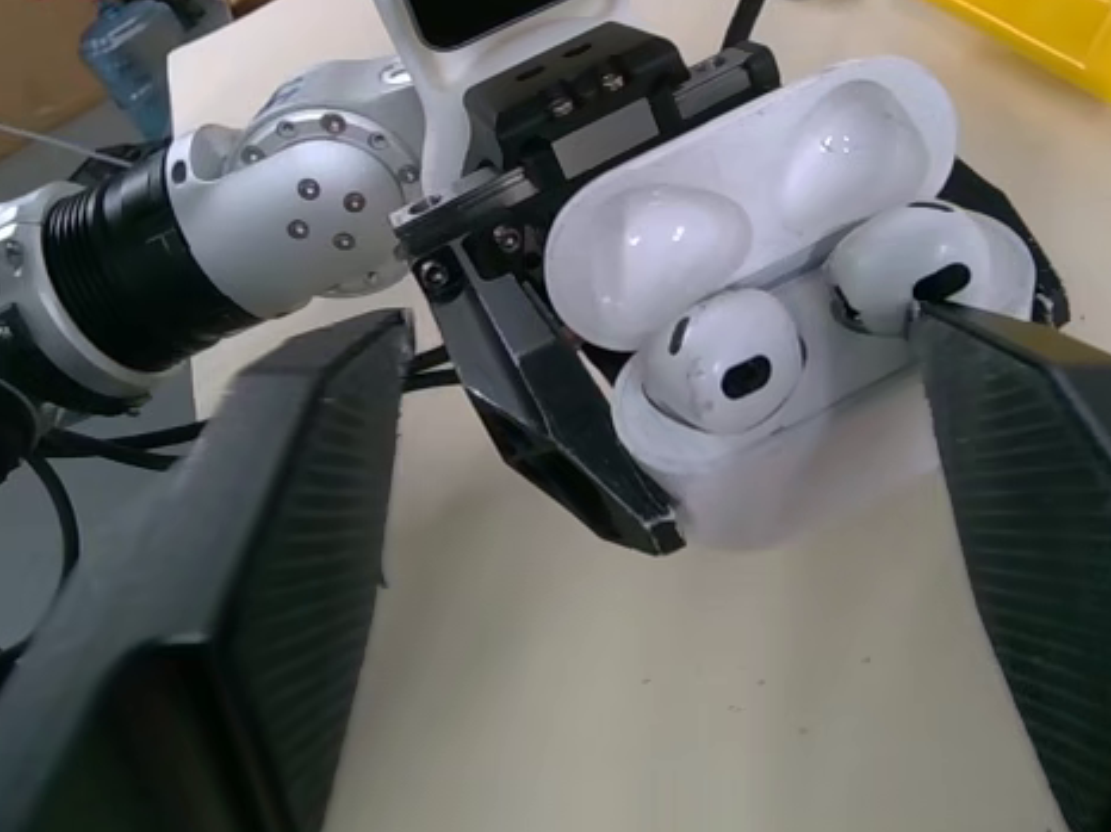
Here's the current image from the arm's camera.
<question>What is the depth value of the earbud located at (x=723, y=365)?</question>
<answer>That's 0.107 m.</answer>
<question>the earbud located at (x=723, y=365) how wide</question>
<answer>I'd estimate 0.018 m.</answer>
